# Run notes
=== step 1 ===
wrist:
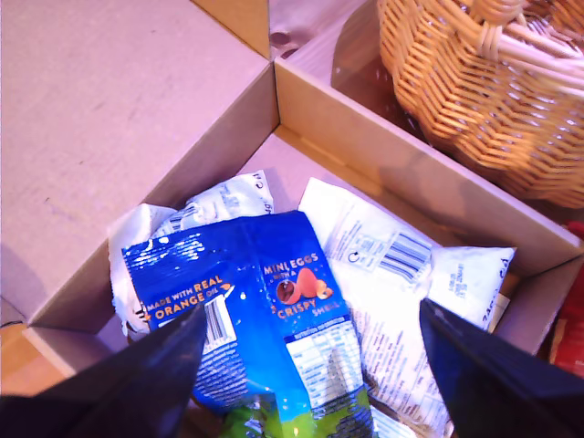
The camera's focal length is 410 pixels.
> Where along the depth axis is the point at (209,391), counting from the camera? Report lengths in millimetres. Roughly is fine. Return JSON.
{"value_mm": 202}
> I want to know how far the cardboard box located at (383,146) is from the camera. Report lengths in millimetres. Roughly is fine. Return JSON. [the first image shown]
{"value_mm": 242}
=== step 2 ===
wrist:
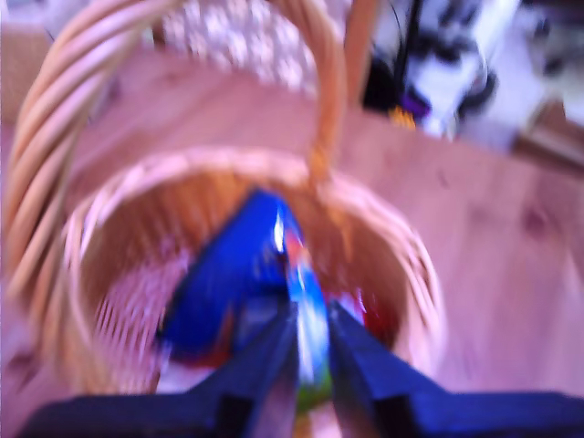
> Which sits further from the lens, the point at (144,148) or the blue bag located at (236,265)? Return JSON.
{"value": "point at (144,148)"}
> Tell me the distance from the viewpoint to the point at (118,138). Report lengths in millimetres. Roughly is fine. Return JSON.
{"value_mm": 485}
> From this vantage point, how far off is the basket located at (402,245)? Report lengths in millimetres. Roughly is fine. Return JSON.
{"value_mm": 232}
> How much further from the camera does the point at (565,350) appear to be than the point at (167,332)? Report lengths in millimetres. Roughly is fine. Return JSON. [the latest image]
{"value_mm": 97}
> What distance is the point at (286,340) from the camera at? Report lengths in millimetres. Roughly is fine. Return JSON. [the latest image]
{"value_mm": 105}
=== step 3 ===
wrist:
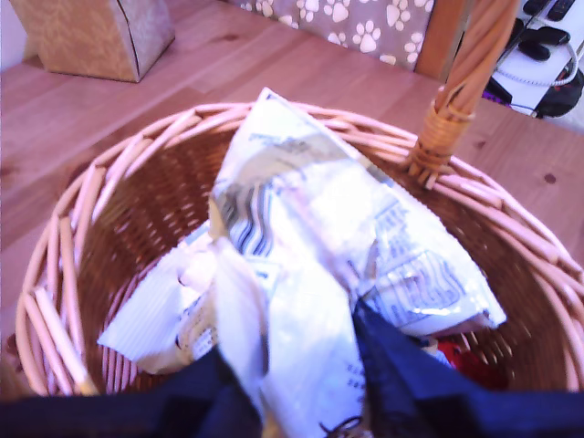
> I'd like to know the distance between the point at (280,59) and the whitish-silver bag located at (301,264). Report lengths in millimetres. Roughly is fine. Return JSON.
{"value_mm": 414}
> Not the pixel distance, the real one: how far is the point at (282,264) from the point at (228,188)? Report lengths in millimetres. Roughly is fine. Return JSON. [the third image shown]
{"value_mm": 33}
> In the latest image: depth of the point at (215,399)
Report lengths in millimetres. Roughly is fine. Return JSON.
{"value_mm": 78}
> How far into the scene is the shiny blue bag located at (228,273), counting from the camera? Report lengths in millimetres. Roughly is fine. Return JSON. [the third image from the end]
{"value_mm": 214}
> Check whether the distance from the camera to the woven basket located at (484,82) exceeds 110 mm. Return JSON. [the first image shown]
{"value": true}
